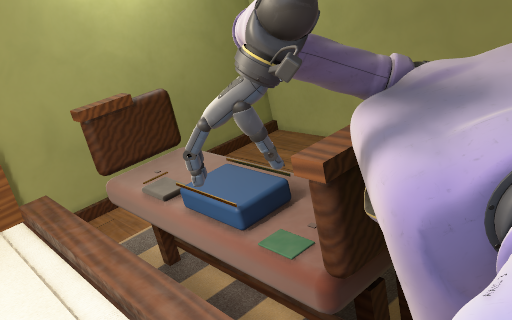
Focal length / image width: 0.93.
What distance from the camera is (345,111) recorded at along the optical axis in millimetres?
3695

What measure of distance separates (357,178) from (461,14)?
2.048 metres

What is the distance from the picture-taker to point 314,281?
126.5 cm

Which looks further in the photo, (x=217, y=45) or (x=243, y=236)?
(x=217, y=45)

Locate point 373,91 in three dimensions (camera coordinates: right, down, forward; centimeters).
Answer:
(20.6, -12.0, 83.9)

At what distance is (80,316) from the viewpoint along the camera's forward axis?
127.1cm

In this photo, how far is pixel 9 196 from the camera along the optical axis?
296.6 centimetres

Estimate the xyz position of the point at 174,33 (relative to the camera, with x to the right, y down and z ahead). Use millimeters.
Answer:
(-619, -961, 3636)

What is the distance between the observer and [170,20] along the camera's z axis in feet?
11.804

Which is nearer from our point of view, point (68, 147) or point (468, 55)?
point (468, 55)

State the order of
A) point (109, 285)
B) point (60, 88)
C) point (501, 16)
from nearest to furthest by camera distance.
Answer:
point (109, 285)
point (501, 16)
point (60, 88)

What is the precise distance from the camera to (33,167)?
312.7 centimetres

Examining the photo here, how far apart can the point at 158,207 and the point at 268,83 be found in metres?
1.432

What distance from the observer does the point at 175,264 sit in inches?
100.43

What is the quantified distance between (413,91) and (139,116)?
1.841 metres

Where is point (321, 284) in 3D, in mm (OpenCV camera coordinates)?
(171, 326, 1252)

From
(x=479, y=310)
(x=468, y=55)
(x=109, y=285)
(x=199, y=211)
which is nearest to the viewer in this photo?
(x=479, y=310)

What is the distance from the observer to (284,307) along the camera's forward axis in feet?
6.710

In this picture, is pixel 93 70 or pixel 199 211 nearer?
pixel 199 211

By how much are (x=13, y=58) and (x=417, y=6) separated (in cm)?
250.1

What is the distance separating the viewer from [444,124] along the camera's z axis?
560mm

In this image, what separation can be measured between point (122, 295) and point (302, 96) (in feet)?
9.752

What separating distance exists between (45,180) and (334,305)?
252.2cm
